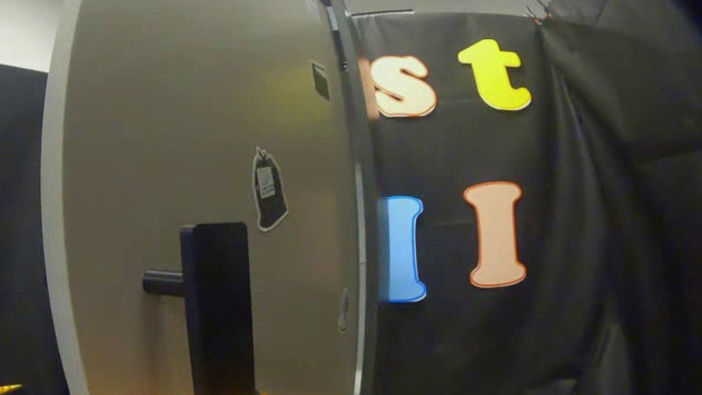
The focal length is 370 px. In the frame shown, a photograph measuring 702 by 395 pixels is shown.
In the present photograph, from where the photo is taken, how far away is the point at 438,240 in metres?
0.81

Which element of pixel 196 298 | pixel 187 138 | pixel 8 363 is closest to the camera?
pixel 196 298

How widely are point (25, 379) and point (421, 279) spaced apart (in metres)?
1.29

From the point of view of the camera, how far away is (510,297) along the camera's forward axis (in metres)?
0.76

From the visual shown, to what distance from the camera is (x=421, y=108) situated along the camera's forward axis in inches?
33.70

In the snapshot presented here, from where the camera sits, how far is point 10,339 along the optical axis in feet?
2.12

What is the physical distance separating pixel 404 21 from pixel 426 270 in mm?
760

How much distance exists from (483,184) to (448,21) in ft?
1.75

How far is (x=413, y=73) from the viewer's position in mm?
874

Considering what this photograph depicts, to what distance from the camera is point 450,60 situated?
2.848ft

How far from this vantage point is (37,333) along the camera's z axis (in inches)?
29.41

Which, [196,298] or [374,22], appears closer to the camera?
[196,298]

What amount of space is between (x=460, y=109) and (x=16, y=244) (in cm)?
139.5

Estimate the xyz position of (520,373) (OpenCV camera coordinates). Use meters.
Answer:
(0.470, 0.450, 0.722)

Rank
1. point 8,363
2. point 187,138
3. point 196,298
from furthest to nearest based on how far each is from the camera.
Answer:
point 8,363 > point 187,138 > point 196,298

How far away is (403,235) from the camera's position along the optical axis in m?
0.81

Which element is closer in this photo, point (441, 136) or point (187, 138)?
point (187, 138)

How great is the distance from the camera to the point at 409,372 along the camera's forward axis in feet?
2.48

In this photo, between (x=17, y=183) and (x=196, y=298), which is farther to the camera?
(x=17, y=183)

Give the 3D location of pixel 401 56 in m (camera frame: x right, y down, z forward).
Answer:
(0.161, -0.425, 0.885)

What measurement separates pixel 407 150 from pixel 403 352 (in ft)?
1.74

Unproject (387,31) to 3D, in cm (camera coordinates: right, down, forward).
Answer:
(14.2, -52.5, 90.7)

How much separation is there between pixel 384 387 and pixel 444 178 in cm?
57.4
